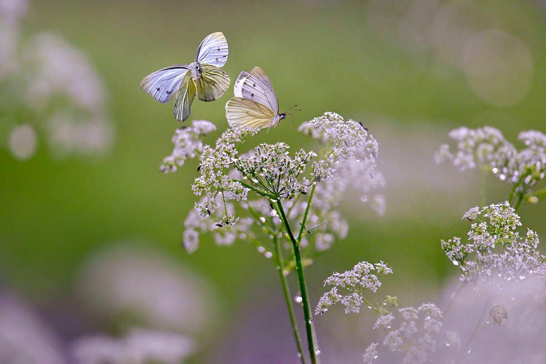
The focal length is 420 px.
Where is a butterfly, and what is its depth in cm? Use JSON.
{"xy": [191, 77], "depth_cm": 23.8}
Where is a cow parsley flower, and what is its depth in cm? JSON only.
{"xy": [353, 285], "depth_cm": 22.0}
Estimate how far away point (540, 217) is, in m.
0.32
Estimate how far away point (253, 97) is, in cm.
22.8
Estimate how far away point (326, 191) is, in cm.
26.5
